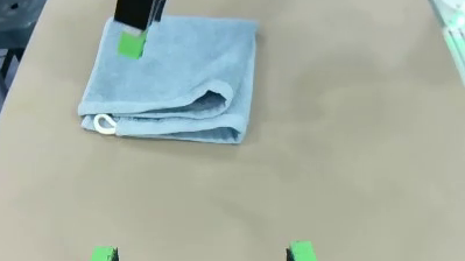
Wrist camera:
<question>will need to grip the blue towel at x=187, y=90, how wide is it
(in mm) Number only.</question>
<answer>197</answer>
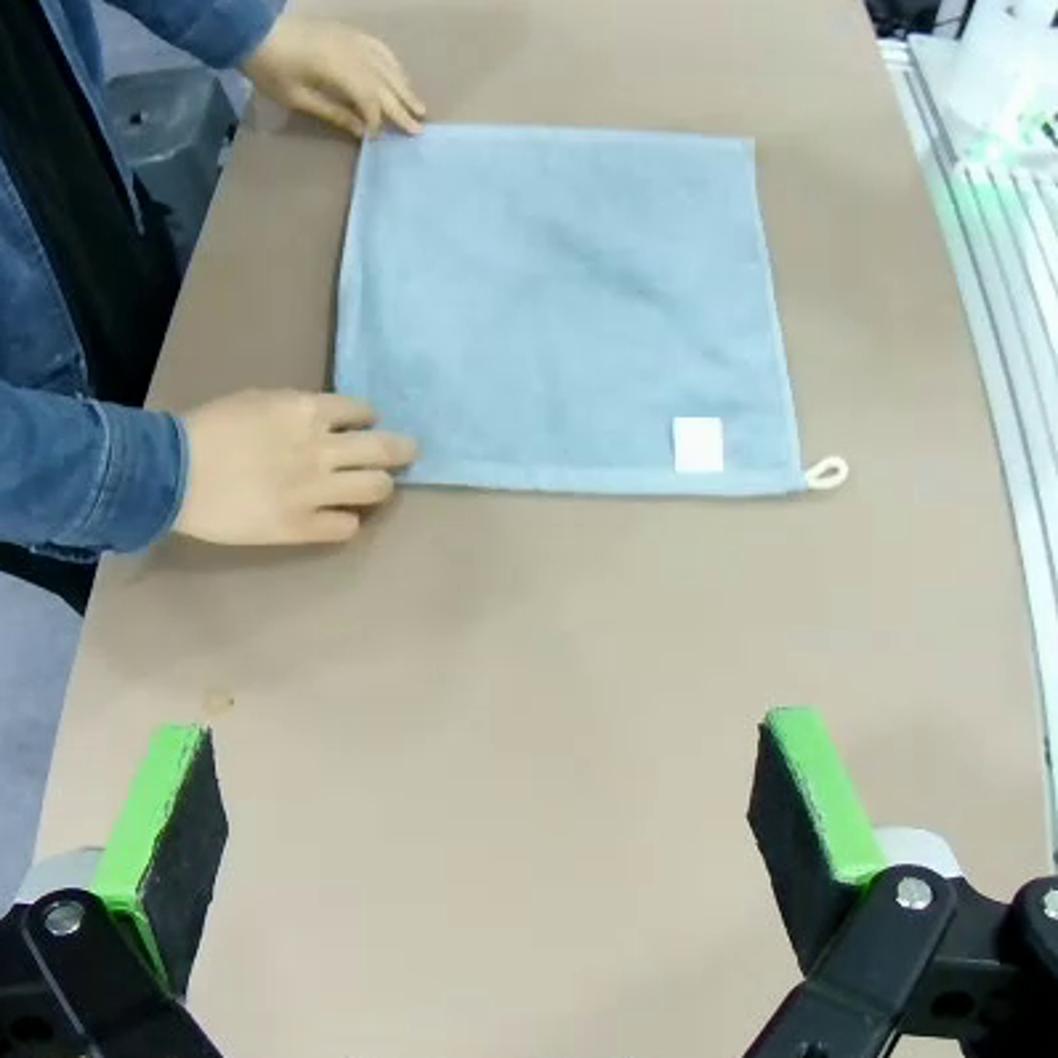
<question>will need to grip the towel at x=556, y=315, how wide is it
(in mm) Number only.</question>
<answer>313</answer>
